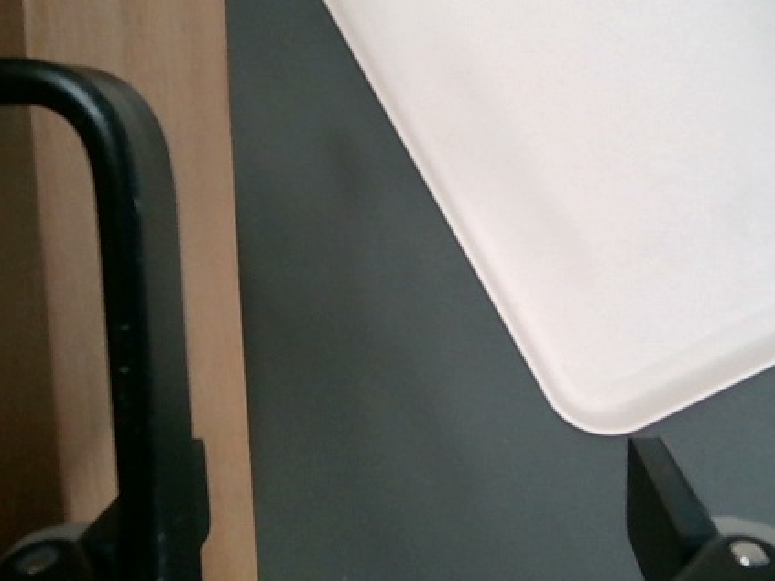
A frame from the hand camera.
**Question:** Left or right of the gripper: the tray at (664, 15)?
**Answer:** right

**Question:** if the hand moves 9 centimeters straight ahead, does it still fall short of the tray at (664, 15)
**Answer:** Yes

